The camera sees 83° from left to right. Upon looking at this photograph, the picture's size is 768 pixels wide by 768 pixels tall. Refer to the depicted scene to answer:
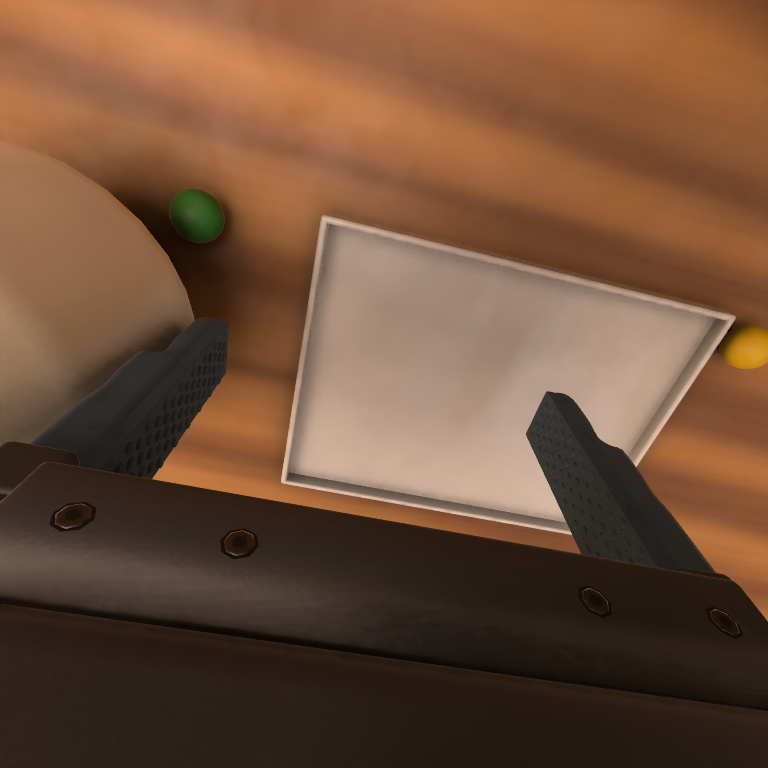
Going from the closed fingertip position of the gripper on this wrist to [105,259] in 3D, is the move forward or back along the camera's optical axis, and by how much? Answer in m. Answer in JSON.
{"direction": "back", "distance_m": 0.038}

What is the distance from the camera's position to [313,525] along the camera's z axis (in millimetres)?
62

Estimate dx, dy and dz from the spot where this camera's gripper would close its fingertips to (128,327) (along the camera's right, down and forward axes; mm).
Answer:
(-70, -14, -36)

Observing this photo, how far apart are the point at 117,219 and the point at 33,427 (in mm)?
63

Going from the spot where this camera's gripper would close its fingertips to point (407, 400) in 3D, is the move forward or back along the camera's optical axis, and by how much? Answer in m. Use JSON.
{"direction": "forward", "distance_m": 0.061}

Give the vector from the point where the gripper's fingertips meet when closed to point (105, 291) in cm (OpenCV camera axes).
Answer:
(-7.3, -2.3, -4.1)

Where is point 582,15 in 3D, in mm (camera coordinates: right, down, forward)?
(66, -123, 144)

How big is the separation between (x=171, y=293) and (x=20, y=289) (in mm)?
44

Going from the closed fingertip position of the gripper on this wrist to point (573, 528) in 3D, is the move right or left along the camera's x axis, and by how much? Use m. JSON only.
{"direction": "right", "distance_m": 0.051}

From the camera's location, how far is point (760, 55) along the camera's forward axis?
0.15 m

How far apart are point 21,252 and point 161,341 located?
4.0cm

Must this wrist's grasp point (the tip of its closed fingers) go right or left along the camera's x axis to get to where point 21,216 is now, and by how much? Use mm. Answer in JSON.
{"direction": "left", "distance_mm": 86}

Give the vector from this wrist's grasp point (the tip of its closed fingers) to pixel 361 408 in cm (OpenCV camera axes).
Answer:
(-1.2, 1.3, 6.4)

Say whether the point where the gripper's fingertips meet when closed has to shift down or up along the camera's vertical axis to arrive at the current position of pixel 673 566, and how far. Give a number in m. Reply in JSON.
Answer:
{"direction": "down", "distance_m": 0.039}

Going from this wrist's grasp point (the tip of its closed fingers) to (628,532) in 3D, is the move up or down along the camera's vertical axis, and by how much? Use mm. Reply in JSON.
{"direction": "down", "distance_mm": 35}

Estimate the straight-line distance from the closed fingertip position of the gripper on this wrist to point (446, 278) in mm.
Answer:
60

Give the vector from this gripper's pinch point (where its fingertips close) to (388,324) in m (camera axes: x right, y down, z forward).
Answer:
(0.001, -0.026, 0.042)

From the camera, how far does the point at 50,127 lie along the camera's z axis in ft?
0.53

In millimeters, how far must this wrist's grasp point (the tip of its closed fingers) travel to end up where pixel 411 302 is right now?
52

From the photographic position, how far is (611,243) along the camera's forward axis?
0.18 metres
